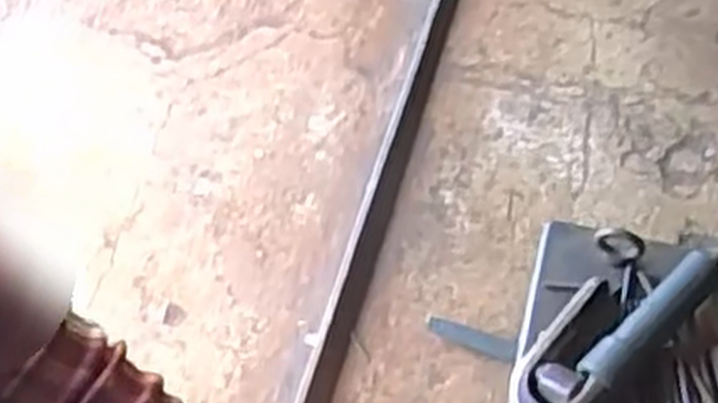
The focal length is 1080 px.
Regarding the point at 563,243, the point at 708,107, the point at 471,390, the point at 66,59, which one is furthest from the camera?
the point at 66,59

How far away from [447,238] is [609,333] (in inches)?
27.95

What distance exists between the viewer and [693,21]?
1580 mm

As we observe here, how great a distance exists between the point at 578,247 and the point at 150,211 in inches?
34.91

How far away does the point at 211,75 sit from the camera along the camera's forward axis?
1706 mm

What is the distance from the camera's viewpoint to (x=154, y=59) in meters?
1.761

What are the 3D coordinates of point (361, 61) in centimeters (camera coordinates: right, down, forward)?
(0.5, -21.1, 162.7)

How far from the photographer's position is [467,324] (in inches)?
54.12

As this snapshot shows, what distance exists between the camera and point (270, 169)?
5.150ft

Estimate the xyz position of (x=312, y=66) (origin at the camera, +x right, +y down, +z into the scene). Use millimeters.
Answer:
(-68, -203, 1631)

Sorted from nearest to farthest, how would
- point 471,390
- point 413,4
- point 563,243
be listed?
1. point 563,243
2. point 471,390
3. point 413,4

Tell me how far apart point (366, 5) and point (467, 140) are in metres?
0.306

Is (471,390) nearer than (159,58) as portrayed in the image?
Yes

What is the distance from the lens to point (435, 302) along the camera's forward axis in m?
1.406

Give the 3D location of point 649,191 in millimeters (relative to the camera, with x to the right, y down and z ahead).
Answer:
(400, -13, 1453)

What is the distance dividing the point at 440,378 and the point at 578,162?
37.7cm

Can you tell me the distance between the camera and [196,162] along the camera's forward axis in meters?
1.620

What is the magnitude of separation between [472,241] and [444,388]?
0.716ft

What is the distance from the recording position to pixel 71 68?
1.864 metres

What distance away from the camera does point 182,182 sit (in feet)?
5.243

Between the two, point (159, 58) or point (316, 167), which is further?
point (159, 58)

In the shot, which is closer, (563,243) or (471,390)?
(563,243)

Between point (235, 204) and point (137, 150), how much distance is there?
7.88 inches
